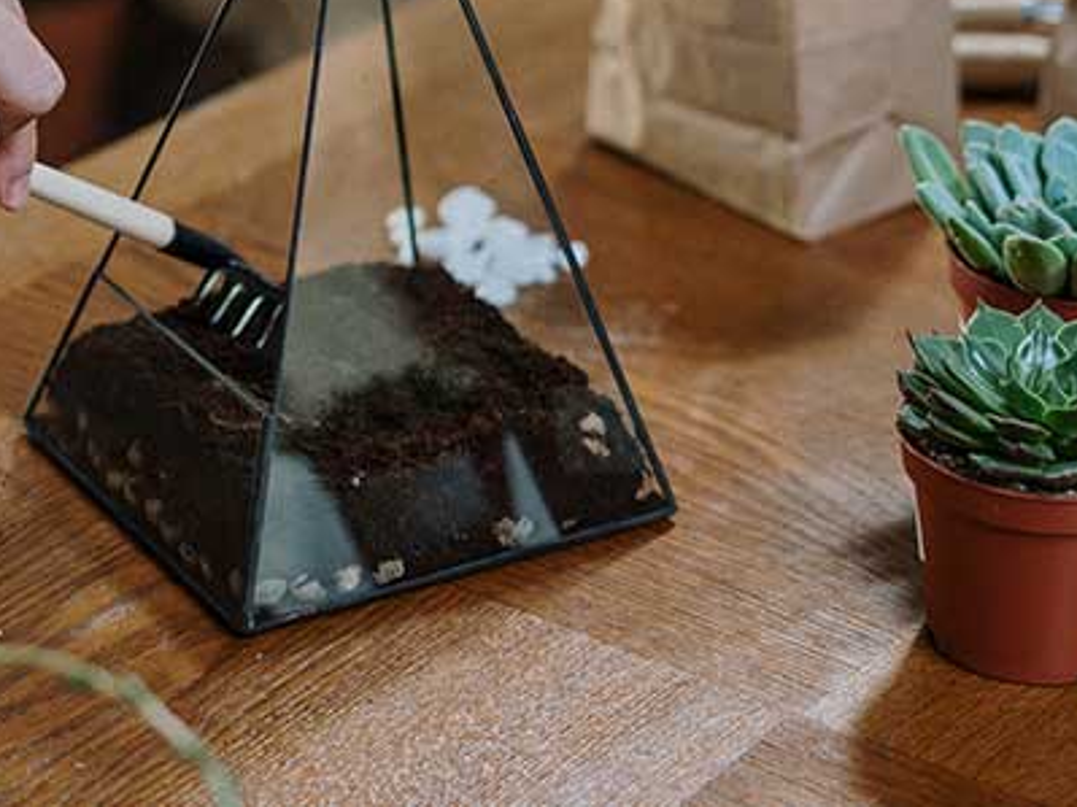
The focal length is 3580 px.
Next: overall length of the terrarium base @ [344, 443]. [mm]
173 millimeters or so.
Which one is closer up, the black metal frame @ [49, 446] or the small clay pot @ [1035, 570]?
The small clay pot is closer.
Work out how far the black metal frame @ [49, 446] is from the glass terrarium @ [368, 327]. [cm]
About 11.2 centimeters, straight-line.
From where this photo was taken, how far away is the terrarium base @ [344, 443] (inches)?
Its depth is about 39.0 inches.
